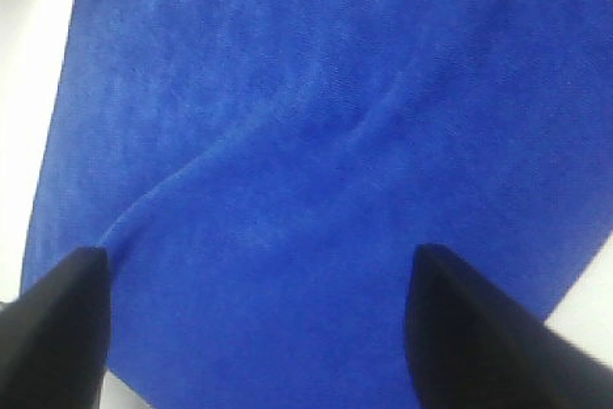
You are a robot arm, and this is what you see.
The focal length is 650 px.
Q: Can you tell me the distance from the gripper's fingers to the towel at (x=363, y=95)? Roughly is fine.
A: 0.20 m
